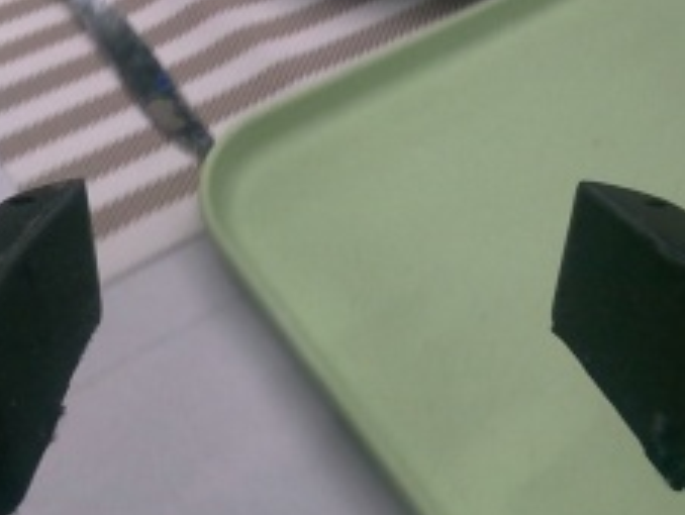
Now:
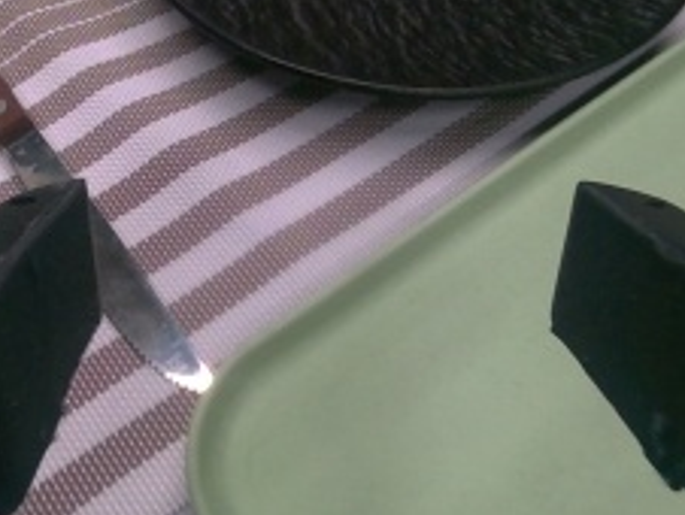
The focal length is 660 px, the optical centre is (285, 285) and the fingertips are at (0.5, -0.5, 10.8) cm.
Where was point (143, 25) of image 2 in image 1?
out of view
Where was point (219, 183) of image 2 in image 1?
[241, 25]
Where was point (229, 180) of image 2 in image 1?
[250, 23]
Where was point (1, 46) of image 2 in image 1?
out of view
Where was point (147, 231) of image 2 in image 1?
[179, 56]
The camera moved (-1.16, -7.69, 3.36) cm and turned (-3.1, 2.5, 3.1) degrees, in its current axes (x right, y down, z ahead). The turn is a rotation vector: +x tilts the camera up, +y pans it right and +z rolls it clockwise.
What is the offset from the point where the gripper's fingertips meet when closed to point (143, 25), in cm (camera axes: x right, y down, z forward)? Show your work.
Same point in image 1: out of view, so can't triangulate
Estimated depth ~ 23.9 cm
Right of the camera = (x - centre x) * depth / focal length = (143 - 285) * 23.9 / 660 = -5.1 cm
Down from the camera = (y - centre y) * depth / focal length = (25 - 285) * 23.9 / 660 = -9.4 cm
Offset = (right, down, depth) - fingertips = (-5.1, -9.4, 23.9) - (0.5, -0.5, 10.8) = (-5.6, -8.9, 13.1) cm
Between the fingers? no
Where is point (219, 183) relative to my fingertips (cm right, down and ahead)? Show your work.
Same point in image 1: (241, 25)
Lens distortion: small
Without the rotation = (241, 25) rotated by (3.1, -2.5, -3.1) degrees = (195, -15)
Shift in y = -15 - 183 = -198 px
Pixels from centre = -15 - 285 = -300 px
Depth = (focal length * move down - pixels from centre * move ahead) / shift = (660 * (-7.69) - (-300) * 3.36) / (-198) = (-5075.4 - (-1008)) / (-198) = -4067.4 / (-198) = 20.5 cm
Right of the camera = (x - centre x) * depth / focal length = (219 - 285) * 20.5 / 660 = -2.0 cm
Down from the camera = (y - centre y) * depth / focal length = (183 - 285) * 20.5 / 660 = -3.2 cm
Offset = (right, down, depth) - fingertips = (-2.0, -3.2, 20.5) - (0.5, -0.5, 10.8) = (-2.5, -2.7, 9.7) cm
Between the fingers? no
